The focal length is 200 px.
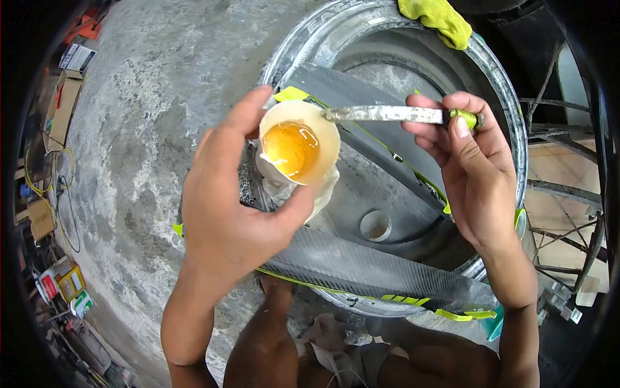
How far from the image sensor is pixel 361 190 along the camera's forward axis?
0.508 m

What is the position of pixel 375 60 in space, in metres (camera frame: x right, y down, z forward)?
(0.149, -0.369, 0.396)

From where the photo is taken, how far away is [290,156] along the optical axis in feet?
0.626

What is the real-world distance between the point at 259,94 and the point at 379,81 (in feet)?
1.535

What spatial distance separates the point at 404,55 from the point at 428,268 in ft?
1.768

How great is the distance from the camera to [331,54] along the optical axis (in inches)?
8.46

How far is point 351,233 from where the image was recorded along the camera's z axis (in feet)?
1.638

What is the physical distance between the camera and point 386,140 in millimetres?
207

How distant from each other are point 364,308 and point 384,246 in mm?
247

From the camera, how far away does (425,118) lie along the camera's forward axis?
0.134 meters

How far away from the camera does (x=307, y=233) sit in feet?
0.788

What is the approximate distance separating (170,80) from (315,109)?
553mm

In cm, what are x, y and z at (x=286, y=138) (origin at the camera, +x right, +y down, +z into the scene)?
(-3.1, -6.4, 18.7)

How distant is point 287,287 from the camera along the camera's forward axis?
441 millimetres

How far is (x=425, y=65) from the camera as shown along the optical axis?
0.407 meters

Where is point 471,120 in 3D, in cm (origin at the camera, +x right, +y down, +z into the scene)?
(12.8, -6.9, 11.6)
